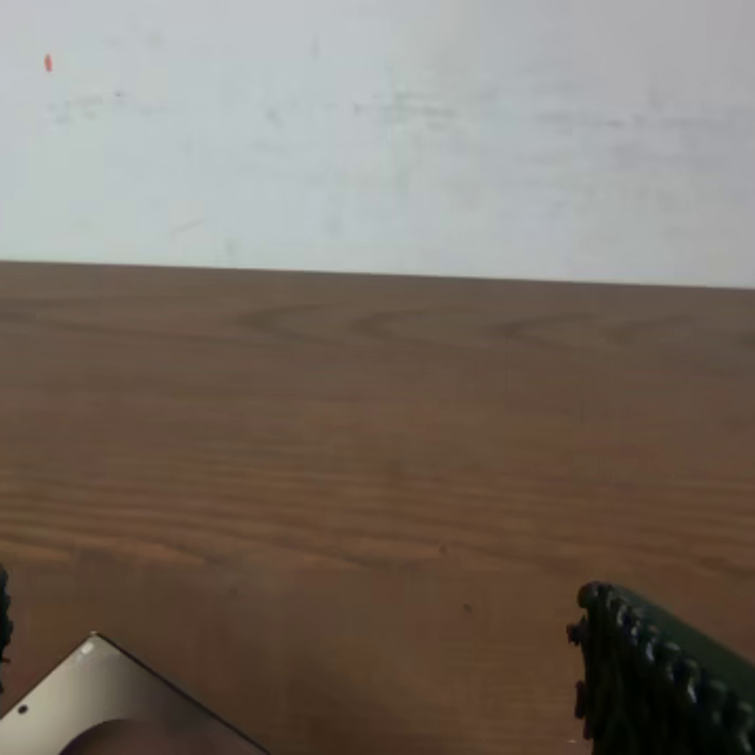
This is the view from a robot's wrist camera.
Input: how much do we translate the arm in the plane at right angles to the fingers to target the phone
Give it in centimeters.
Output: 7 centimeters left and 14 centimeters down should do it.
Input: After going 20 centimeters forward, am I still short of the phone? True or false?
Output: False
